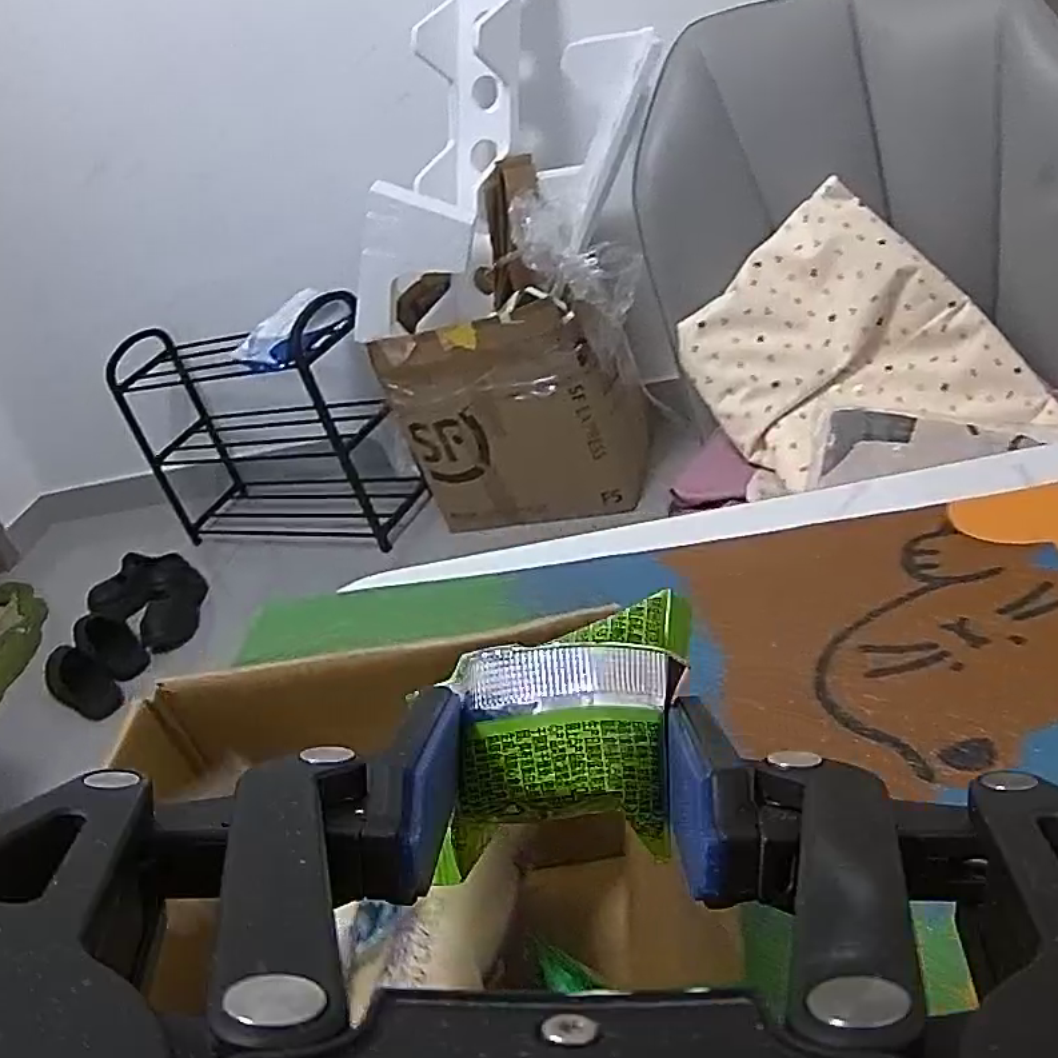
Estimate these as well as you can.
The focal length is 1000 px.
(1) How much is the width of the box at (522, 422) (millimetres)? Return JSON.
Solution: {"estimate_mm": 449}
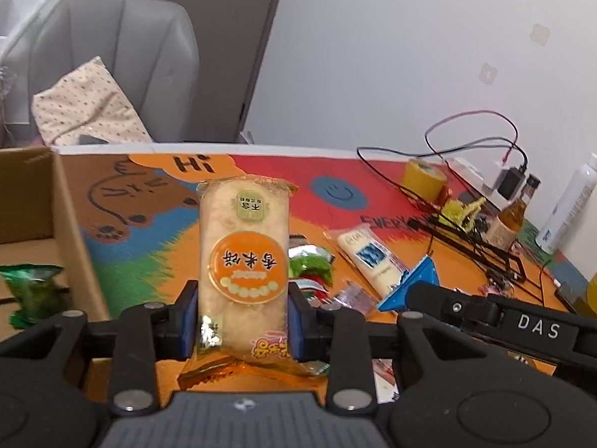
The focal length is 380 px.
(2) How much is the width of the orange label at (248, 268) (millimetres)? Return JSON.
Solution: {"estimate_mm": 30}
